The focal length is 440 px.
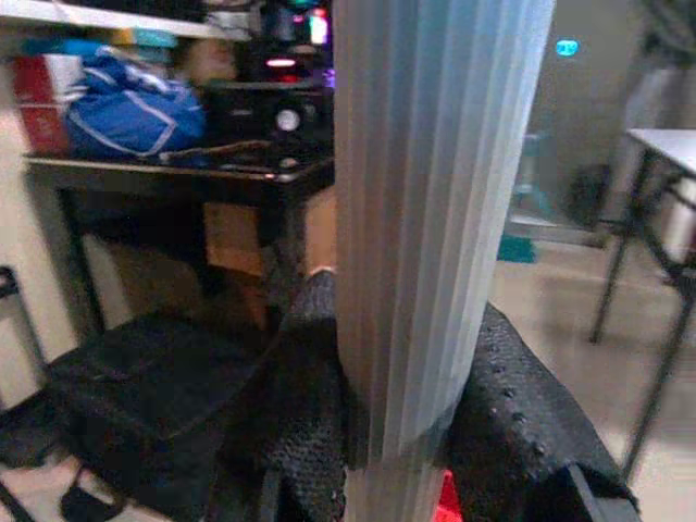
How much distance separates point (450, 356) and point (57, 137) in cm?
119.4

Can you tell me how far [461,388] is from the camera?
0.216ft

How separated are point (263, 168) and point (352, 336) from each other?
794 mm

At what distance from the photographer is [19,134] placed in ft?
3.342

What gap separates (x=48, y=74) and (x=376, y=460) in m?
1.176

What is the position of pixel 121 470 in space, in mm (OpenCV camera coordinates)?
(-456, 425, 878)

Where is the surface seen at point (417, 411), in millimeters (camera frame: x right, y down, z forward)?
(10, 23, 65)

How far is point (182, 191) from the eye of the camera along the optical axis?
845 mm

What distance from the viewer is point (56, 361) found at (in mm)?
981

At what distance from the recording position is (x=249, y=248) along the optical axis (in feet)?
3.133

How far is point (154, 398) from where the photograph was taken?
89.6 centimetres

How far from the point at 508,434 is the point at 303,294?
0.044m

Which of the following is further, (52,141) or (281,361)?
(52,141)

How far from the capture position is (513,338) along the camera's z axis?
2.86 inches

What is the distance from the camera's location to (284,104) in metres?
1.048

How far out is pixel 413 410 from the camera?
6.5cm

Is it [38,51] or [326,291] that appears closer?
[326,291]

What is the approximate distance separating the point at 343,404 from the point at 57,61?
118.3 cm

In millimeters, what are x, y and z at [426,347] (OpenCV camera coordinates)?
(10, 12, 59)

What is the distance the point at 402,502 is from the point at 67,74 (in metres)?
1.174
